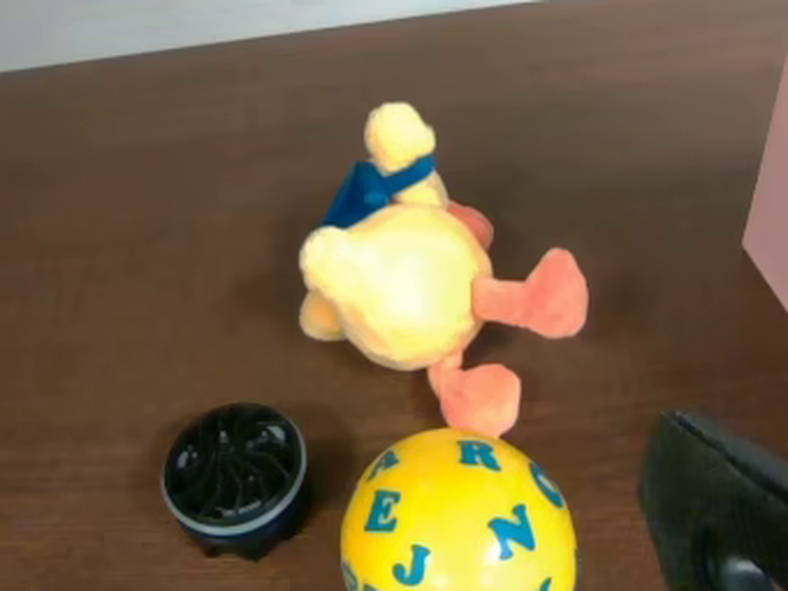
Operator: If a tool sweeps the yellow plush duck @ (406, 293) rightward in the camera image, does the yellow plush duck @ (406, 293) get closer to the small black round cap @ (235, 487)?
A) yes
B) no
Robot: B) no
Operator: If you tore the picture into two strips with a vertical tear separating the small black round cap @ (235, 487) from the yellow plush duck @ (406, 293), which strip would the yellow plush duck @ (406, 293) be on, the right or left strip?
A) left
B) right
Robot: B) right
